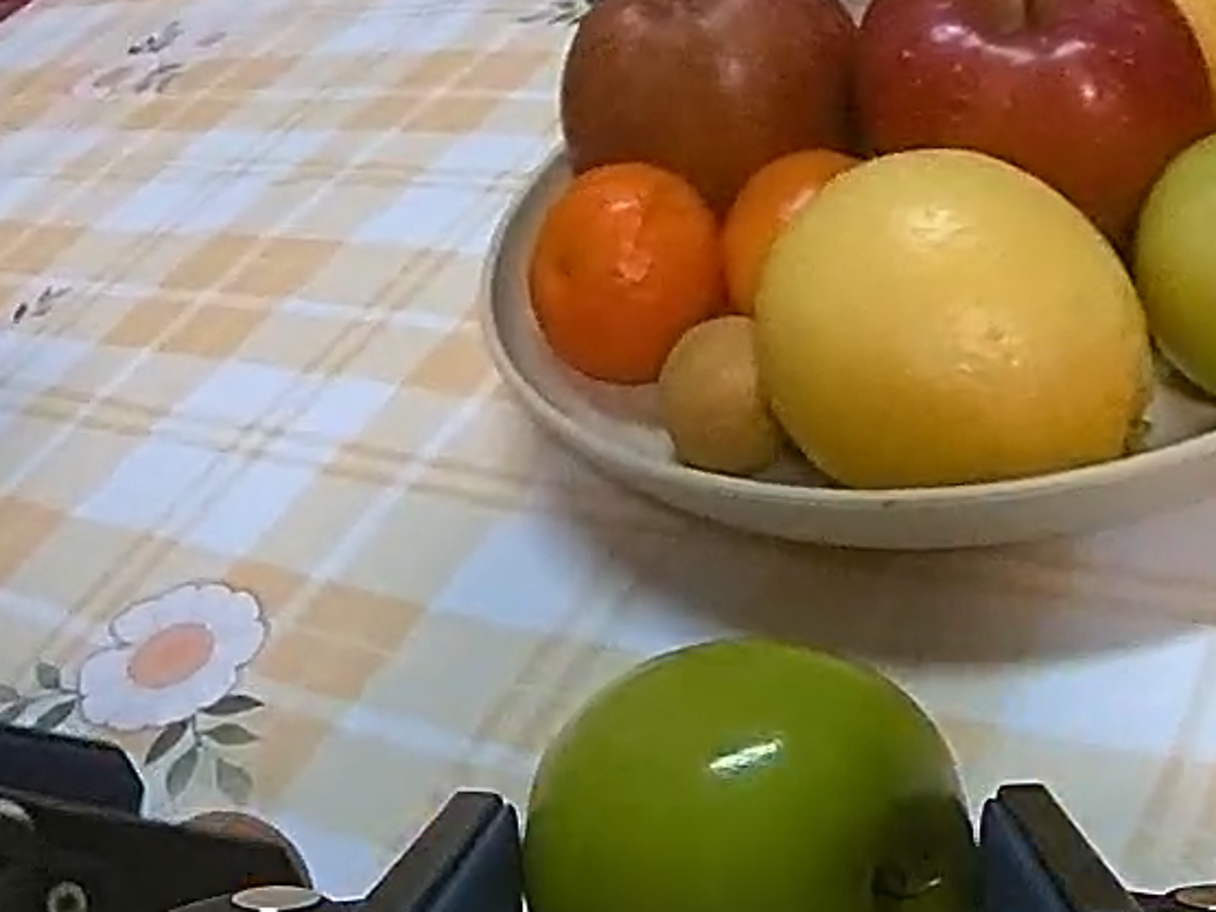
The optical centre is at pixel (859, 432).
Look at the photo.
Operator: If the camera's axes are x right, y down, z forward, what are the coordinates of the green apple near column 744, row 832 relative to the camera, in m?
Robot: (-0.001, 0.031, 0.128)
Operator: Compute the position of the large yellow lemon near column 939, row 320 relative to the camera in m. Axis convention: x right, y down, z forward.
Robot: (0.027, -0.018, 0.237)
